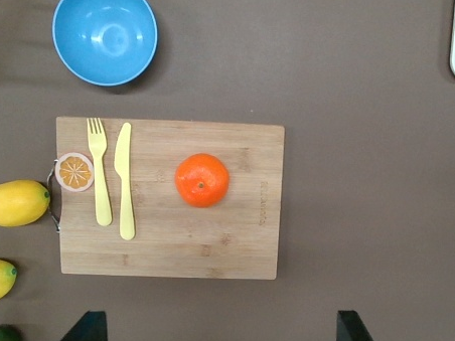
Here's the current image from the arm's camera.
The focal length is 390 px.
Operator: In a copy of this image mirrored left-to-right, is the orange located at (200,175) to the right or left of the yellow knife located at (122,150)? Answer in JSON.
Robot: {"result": "left"}
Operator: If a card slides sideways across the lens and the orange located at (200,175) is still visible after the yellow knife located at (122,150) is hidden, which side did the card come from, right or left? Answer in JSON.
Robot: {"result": "left"}
